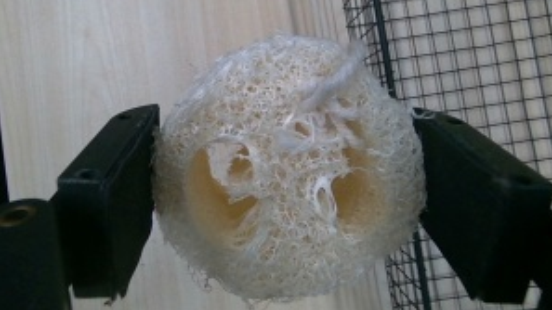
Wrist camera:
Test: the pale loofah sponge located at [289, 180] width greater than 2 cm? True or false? true
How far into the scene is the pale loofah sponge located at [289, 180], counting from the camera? 2.9 in
